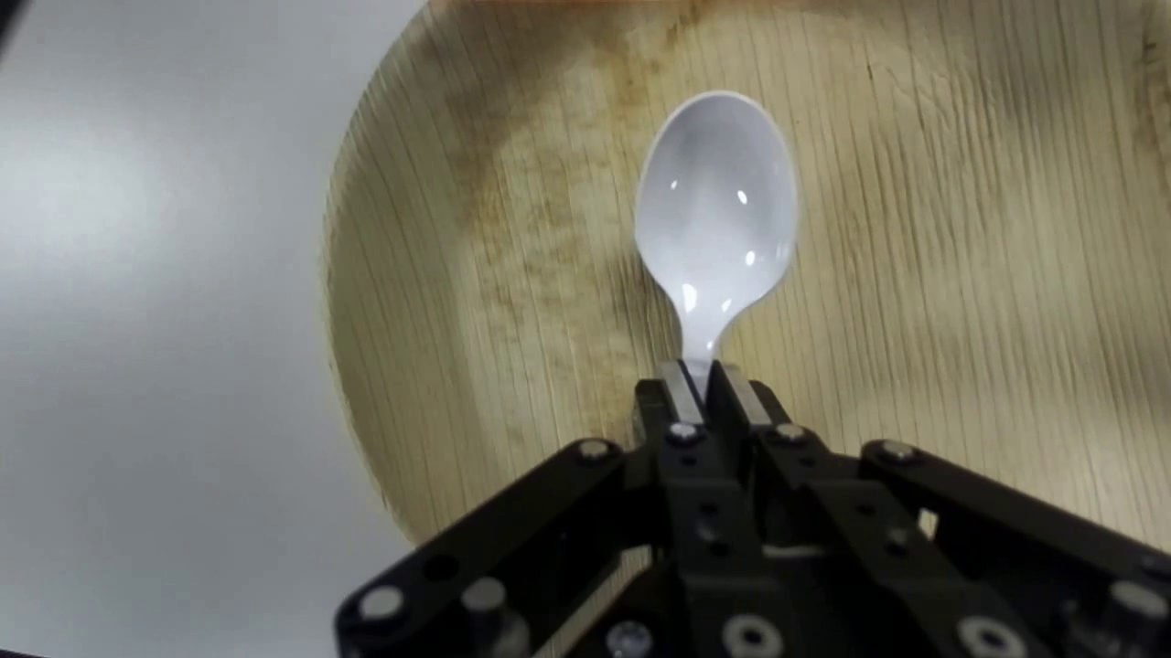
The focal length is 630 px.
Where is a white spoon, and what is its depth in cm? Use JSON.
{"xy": [719, 202], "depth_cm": 16.7}
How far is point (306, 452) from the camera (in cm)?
25.4
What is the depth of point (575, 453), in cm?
11.9
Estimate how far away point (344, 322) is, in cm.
20.0
